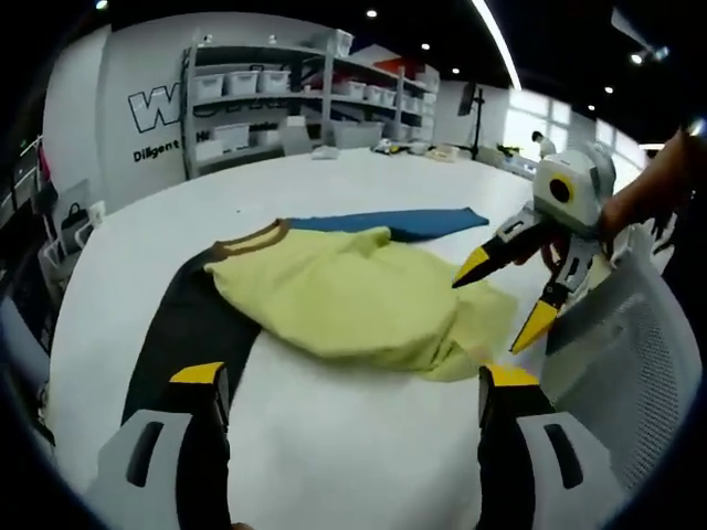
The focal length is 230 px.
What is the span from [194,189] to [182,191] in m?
0.053

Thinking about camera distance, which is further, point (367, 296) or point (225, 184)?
point (225, 184)

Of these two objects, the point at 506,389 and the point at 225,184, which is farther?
the point at 225,184

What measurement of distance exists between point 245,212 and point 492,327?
49.2 centimetres

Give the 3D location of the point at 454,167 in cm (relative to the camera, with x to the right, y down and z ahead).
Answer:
(54.2, -54.8, 116.0)

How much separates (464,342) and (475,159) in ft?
7.931

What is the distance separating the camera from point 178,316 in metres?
0.209

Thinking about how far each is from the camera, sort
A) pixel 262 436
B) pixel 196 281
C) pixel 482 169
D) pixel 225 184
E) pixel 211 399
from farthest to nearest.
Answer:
pixel 482 169 > pixel 225 184 > pixel 196 281 > pixel 262 436 > pixel 211 399

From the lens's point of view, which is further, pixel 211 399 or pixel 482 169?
pixel 482 169

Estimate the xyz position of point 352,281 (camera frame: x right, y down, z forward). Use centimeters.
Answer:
(-0.6, 1.9, 27.8)

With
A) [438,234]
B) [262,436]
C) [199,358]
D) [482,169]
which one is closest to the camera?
[262,436]

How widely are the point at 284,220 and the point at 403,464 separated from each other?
0.406m

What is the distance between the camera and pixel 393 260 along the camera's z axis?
33.4 cm

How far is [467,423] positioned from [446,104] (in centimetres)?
586.7

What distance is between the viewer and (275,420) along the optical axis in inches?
5.66

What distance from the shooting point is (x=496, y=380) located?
0.081 meters

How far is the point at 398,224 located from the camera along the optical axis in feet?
1.429

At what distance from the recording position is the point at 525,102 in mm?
3357

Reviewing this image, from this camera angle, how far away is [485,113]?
13.528 ft

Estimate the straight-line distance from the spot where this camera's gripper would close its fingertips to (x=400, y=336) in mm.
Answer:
78

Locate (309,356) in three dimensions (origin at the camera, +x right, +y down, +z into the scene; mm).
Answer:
(-44, 83, 199)

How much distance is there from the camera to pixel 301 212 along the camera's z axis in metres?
0.465

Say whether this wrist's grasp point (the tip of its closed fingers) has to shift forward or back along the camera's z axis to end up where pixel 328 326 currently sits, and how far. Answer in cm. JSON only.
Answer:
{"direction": "forward", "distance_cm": 7.5}

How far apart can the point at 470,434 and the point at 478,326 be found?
0.127 m

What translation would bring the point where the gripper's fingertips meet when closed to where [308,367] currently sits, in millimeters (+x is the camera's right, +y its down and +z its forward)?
(-41, 39, 65)

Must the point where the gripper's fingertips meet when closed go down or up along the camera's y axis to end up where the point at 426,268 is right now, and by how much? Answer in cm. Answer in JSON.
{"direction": "up", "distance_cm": 4.5}

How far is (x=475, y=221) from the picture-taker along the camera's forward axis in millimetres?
491
